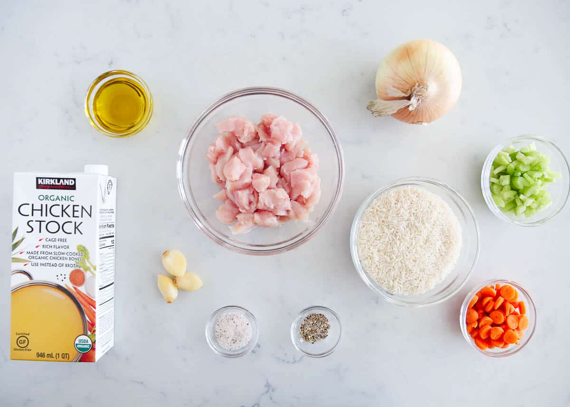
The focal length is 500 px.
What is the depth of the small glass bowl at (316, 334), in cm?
56.1
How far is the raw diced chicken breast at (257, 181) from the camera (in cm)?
50.9
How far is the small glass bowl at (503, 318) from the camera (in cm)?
55.9
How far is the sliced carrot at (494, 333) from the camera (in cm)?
54.2
